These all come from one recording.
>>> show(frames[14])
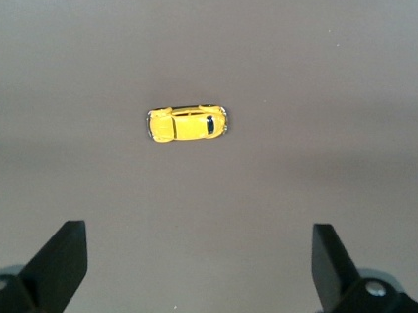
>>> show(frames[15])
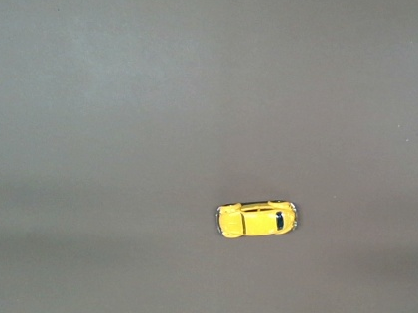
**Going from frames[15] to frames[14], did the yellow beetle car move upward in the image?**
yes

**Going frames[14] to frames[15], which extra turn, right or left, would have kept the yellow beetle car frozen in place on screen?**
right

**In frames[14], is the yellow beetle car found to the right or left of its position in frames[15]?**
left

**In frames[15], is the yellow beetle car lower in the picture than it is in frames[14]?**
yes

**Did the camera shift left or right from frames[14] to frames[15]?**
left

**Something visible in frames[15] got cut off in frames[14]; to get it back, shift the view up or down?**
up

